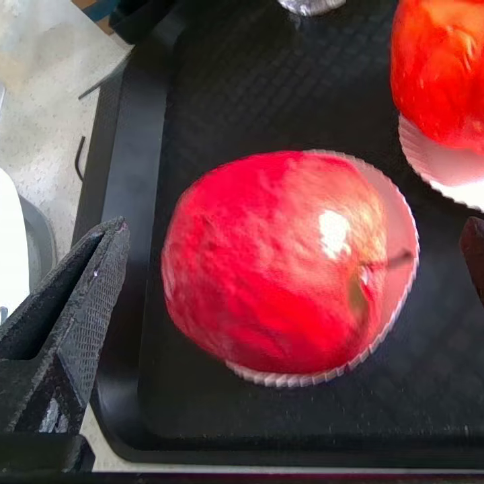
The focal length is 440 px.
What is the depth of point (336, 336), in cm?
12.8
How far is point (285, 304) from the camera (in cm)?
12.3
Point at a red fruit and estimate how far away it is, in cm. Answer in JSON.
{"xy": [276, 239], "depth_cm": 12.3}
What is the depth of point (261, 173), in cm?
13.5
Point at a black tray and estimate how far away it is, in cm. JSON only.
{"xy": [252, 79], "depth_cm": 27.3}
